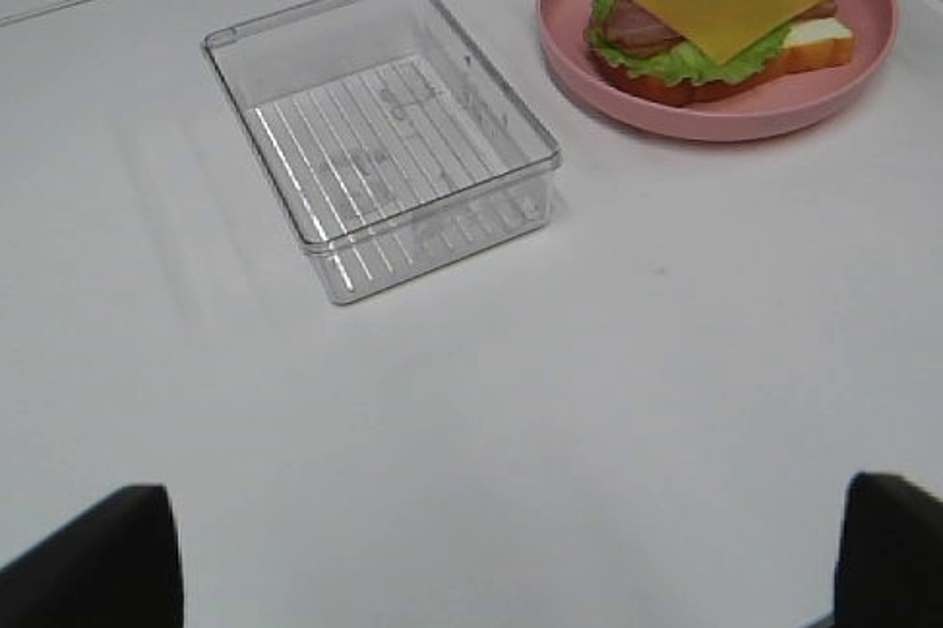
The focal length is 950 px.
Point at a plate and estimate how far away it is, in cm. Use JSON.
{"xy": [790, 103], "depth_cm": 54.0}
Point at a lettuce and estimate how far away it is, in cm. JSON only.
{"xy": [684, 64], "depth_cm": 53.3}
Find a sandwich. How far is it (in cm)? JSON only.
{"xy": [709, 28], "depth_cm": 53.9}
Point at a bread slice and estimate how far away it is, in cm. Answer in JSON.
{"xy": [816, 45], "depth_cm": 54.7}
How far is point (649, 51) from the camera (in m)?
0.544
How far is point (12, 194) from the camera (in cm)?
53.2
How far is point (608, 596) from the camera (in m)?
0.367
